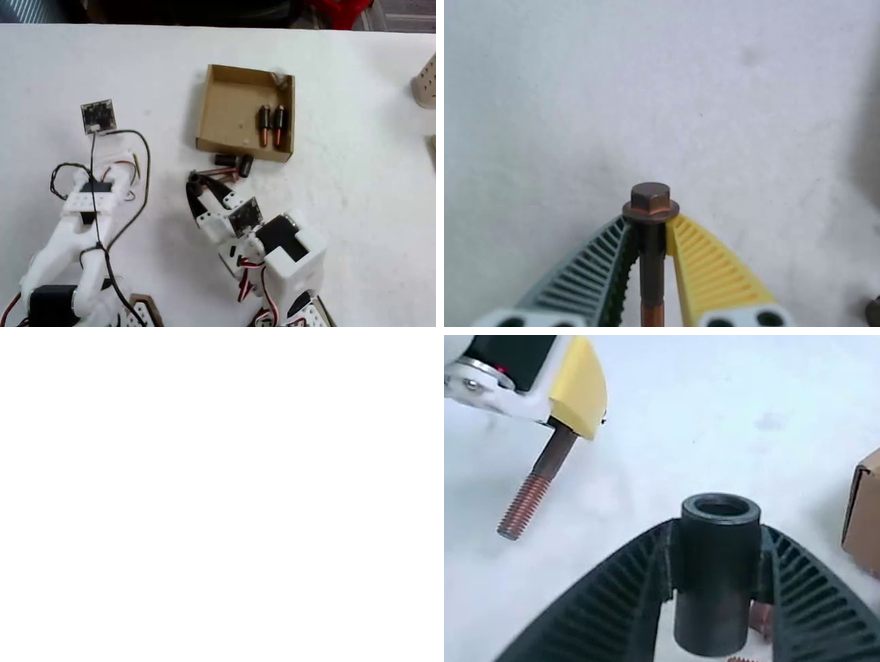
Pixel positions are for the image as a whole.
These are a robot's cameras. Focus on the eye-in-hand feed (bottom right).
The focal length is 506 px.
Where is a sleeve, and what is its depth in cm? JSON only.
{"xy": [718, 581], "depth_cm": 12.2}
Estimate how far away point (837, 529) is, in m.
0.241
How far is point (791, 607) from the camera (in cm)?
9.9
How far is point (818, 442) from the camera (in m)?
0.307
